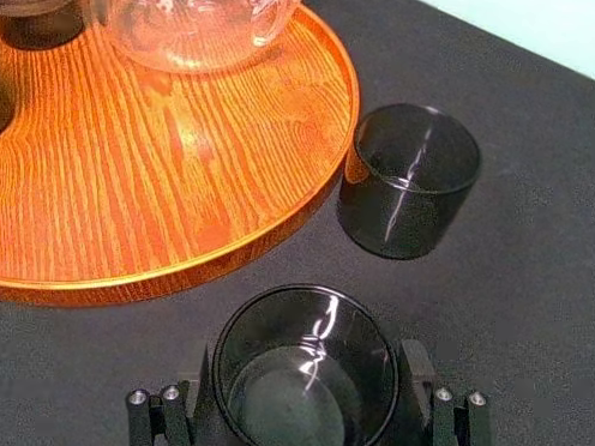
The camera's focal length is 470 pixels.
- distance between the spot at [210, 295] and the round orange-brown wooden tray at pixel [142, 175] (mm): 93
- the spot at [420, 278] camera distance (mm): 258
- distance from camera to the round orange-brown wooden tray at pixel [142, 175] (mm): 285
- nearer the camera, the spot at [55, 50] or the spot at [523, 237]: spot at [523, 237]
